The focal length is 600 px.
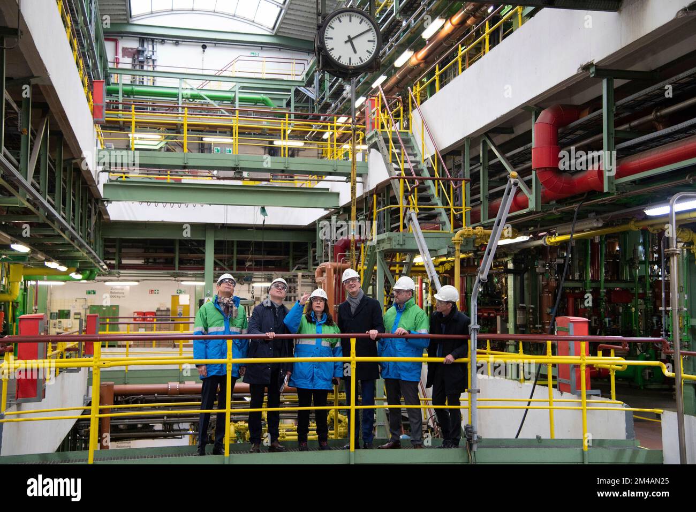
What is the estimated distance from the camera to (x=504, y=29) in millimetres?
16234

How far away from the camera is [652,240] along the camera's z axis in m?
15.3

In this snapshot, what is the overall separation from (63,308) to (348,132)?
51.1 ft

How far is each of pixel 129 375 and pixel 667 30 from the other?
15.3m

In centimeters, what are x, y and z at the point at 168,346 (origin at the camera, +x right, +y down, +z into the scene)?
(-712, 358, 2361)

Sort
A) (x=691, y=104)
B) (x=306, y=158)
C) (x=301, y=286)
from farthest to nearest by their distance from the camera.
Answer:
(x=301, y=286) > (x=306, y=158) > (x=691, y=104)

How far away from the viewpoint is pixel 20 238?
11953mm

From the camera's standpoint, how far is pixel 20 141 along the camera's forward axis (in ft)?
36.5

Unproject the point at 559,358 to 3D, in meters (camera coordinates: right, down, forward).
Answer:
(2.36, 1.14, 6.64)

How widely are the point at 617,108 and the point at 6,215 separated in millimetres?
9402

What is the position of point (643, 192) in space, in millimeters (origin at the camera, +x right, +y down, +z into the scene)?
(4170, -902, 8398)

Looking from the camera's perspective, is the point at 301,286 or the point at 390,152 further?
the point at 301,286

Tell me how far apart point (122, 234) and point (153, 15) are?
1259 cm

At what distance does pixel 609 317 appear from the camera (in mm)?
15273

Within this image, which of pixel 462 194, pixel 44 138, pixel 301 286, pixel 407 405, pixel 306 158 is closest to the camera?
pixel 407 405

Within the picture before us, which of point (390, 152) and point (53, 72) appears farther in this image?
point (390, 152)

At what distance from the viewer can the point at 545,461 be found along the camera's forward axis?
6.39 m

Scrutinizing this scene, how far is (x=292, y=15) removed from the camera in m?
28.0

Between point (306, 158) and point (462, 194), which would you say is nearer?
point (462, 194)

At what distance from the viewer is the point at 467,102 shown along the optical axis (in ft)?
39.5

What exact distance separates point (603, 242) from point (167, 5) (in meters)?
23.3

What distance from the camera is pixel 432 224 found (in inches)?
565

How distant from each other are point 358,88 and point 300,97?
8.87m
